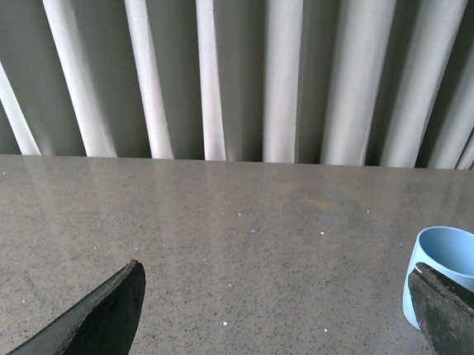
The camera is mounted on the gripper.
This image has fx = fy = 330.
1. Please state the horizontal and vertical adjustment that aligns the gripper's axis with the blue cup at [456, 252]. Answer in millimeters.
right 227 millimeters / down 159 millimeters
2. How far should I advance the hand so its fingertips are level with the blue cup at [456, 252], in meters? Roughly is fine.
0.21 meters
